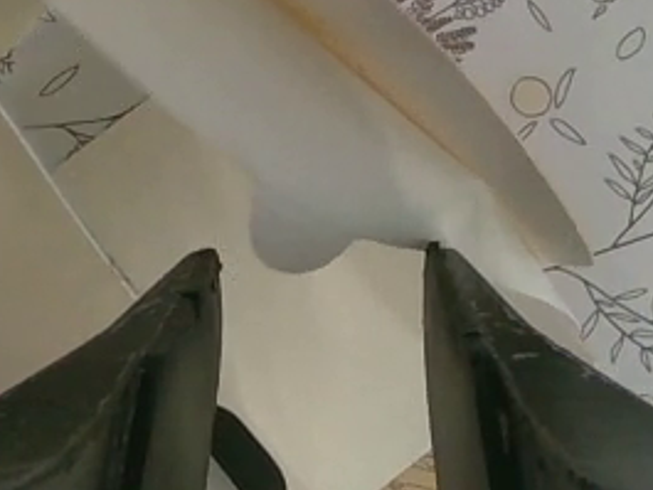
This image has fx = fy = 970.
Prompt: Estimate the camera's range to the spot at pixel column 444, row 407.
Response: 12.6 cm

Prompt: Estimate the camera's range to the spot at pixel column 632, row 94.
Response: 21.6 cm

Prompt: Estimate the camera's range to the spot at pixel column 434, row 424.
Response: 13.7 cm

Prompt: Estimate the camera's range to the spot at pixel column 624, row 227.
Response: 22.0 cm

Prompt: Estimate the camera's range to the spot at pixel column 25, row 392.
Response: 9.4 cm

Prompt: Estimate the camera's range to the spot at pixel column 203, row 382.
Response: 12.9 cm

